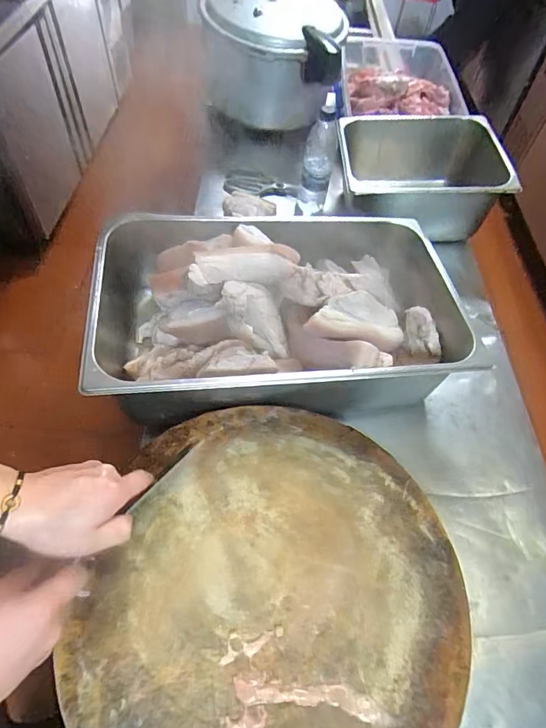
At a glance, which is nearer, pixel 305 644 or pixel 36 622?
pixel 36 622

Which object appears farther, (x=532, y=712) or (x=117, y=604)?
(x=532, y=712)

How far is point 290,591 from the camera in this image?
456mm

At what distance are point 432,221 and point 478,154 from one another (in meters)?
0.290

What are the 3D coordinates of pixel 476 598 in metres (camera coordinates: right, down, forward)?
(0.252, 0.290, 0.536)

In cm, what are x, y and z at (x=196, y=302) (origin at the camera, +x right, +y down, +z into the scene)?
(-11.3, -9.1, 63.9)

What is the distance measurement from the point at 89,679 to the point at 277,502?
24.2 cm

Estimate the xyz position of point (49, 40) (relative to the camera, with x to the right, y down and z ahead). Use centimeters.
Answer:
(-93.7, -135.7, 181.7)

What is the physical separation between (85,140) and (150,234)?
1767 mm

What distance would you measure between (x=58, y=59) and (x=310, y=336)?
1.985 metres

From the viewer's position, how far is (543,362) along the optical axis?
1541mm

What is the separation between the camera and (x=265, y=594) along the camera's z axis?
45.1 cm

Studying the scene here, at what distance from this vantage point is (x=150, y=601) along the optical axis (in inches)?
17.12

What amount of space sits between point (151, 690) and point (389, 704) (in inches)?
8.75

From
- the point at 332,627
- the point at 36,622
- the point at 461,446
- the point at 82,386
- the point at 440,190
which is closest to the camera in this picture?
the point at 36,622

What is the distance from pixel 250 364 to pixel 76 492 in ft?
0.829

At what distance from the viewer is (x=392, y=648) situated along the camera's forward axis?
1.422ft

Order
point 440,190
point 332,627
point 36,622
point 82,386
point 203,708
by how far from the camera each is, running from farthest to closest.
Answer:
point 440,190 > point 82,386 > point 332,627 > point 203,708 > point 36,622

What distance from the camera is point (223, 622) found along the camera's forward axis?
0.433m

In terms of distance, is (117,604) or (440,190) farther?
(440,190)

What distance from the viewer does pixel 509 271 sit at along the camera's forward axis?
1.465 metres

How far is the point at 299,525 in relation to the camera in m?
0.494

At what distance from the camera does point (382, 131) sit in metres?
1.025
